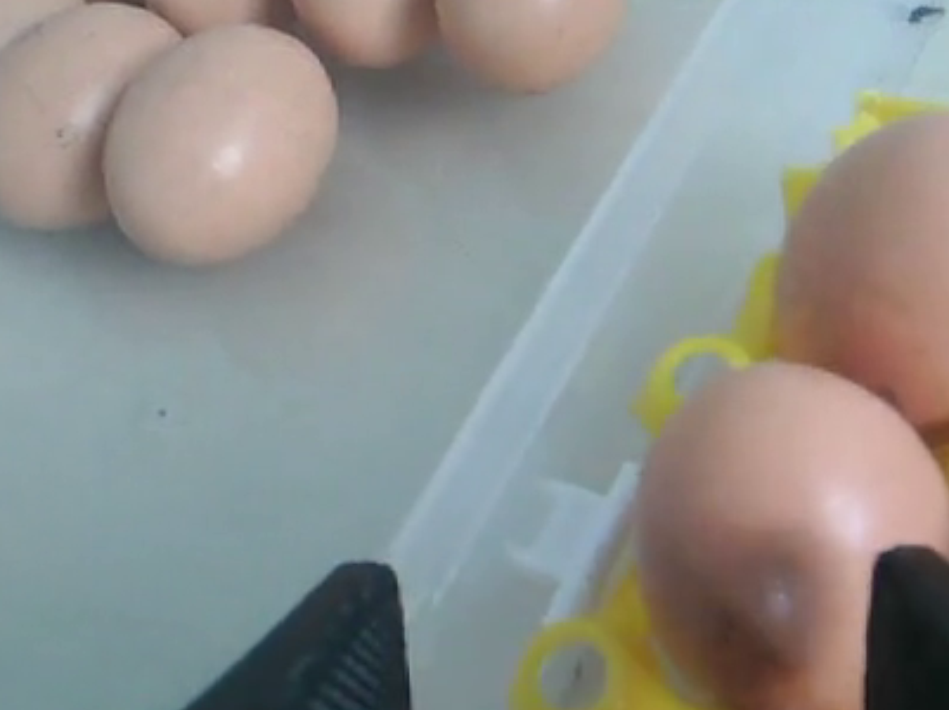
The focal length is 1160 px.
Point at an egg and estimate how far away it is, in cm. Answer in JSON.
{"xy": [786, 540], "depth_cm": 13.6}
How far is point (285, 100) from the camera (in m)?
0.240
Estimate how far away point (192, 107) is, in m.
0.233
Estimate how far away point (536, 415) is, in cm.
23.4
